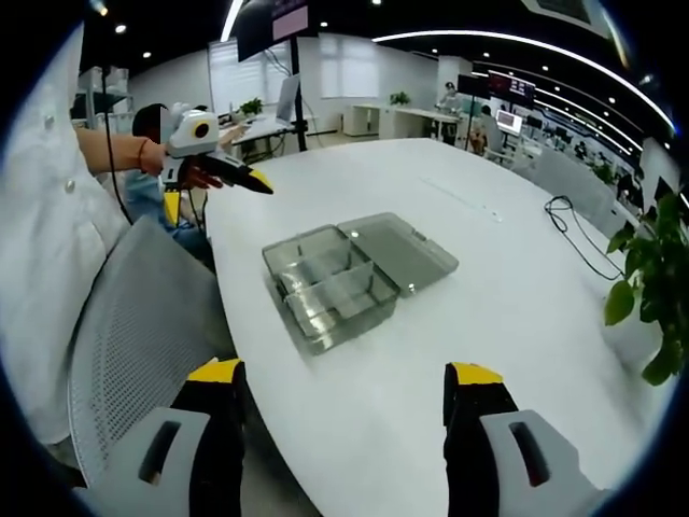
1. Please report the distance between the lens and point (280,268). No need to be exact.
Close to 0.33m.
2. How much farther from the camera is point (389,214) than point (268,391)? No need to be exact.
Roughly 0.19m.
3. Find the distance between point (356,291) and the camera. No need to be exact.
0.30m, roughly.
